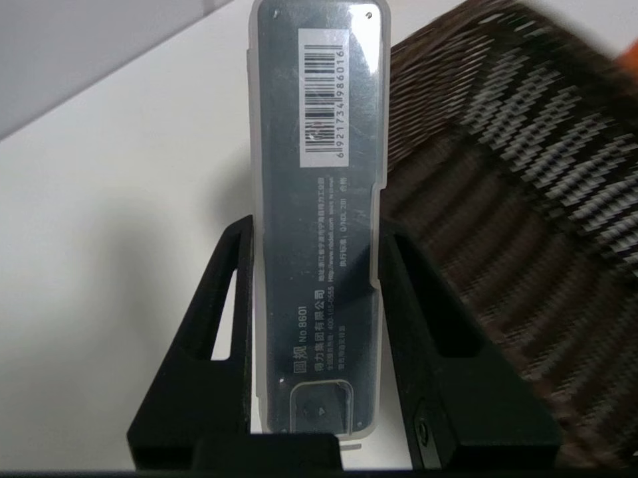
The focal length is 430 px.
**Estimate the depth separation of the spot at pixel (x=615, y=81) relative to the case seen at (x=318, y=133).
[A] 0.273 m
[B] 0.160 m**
[B] 0.160 m

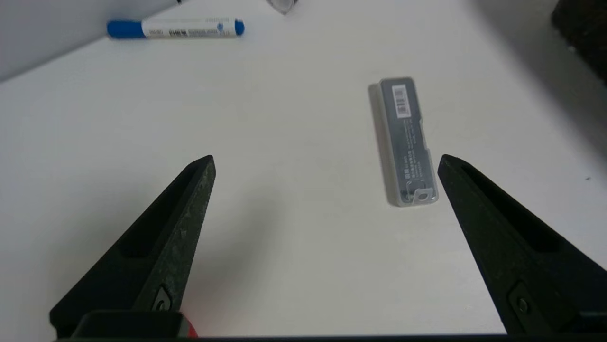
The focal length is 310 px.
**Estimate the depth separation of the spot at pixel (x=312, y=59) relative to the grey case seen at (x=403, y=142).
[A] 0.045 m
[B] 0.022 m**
[A] 0.045 m

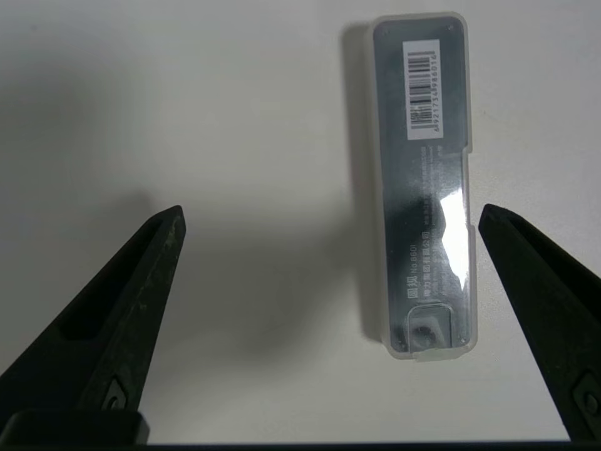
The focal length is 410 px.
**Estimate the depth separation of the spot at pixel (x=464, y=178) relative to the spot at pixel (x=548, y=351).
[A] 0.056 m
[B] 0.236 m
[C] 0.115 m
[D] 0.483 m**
[A] 0.056 m

